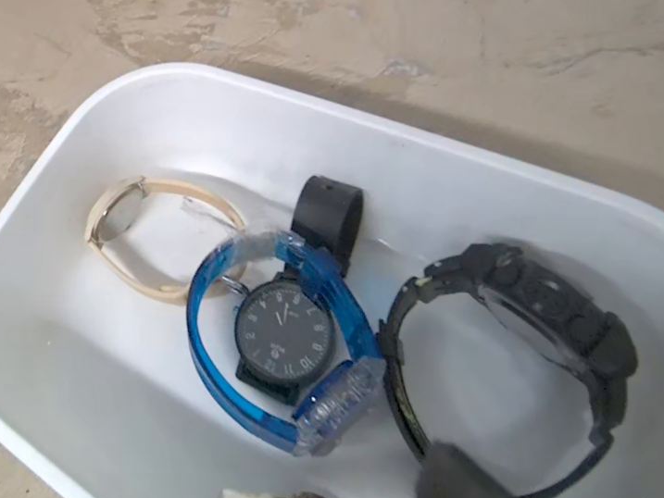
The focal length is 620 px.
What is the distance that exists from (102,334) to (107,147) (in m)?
0.08

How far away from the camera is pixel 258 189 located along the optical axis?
316 mm

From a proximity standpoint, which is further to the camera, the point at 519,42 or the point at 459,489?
the point at 519,42

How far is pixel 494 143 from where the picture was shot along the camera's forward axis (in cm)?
33.8

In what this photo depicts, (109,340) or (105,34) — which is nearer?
(109,340)

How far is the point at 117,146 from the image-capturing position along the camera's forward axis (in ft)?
0.94

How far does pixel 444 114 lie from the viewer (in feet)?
1.13

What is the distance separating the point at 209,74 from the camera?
0.27 m

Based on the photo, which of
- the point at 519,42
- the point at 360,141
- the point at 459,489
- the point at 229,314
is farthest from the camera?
the point at 519,42

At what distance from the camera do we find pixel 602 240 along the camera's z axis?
253 mm

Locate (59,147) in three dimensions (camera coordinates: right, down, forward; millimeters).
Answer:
(-116, -39, 254)

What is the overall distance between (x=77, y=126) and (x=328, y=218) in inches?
4.53

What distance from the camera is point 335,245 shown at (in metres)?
0.28

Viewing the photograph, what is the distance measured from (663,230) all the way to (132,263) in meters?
0.20

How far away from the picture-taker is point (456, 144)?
0.835ft

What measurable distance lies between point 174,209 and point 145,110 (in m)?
0.05

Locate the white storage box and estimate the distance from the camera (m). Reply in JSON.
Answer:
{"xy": [3, 239], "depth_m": 0.238}

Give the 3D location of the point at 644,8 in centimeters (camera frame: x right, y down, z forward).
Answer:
(14.9, -11.7, 37.3)
